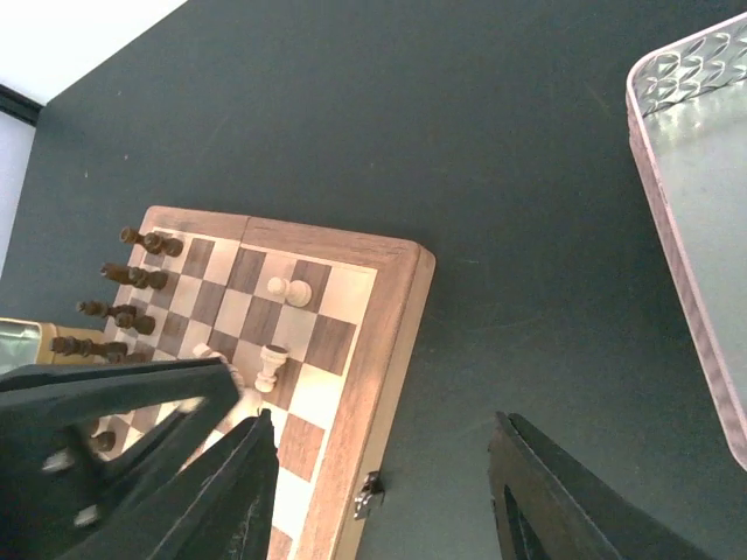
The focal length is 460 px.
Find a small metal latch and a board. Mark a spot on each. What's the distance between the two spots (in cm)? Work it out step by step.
Small metal latch: at (369, 498), depth ≈ 24.4 cm
Board: at (348, 341), depth ≈ 26.2 cm
Gap in the image plane ≈ 8.3 cm
Depth gap = 26.2 - 24.4 = 1.8 cm
Straight-line distance = sqrt(gap in the image plane^2 + depth gap^2) = sqrt(8.3^2 + 1.8^2) = 8.5 cm
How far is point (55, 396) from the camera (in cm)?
14.2
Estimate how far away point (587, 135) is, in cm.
24.4
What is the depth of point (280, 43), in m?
0.414
